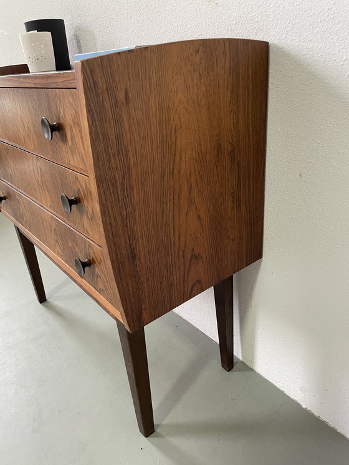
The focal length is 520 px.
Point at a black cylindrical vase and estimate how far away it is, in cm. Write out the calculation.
Pixel: (56, 39)
Edges: (41, 19), (70, 68)
Apparent size = √((70 - 41)² + (68 - 19)²) = 57 px
True size ≈ 14.3 cm
Distance from the camera = focal length × true size / apparent size = 520 × 14.3 / 57 = 130.5 cm
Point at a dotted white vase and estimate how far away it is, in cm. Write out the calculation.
Pixel: (38, 51)
Edges: (30, 32), (46, 70)
Apparent size = √((46 - 30)² + (70 - 32)²) = 41 px
True size ≈ 9.6 cm
Distance from the camera = focal length × true size / apparent size = 520 × 9.6 / 41 = 121.8 cm
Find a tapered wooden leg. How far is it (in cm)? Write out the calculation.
Pixel: (138, 376)
Edges: (120, 321), (149, 435)
Apparent size = √((149 - 120)² + (435 - 321)²) = 118 px
True size ≈ 25.8 cm
Distance from the camera = focal length × true size / apparent size = 520 × 25.8 / 118 = 113.7 cm
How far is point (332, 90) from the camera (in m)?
0.95
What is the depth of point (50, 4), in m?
1.53
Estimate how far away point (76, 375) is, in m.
1.43
